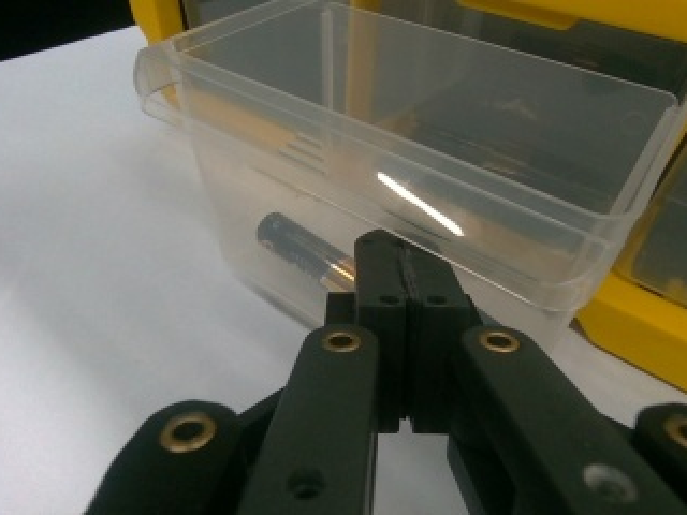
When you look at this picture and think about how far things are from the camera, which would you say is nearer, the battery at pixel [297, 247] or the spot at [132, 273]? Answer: the battery at pixel [297, 247]
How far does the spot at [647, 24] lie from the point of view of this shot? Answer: 12.1 centimetres
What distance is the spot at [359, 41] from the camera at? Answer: 18.6 centimetres
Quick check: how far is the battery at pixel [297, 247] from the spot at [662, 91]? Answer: 11.5 centimetres
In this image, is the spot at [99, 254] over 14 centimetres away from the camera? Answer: yes
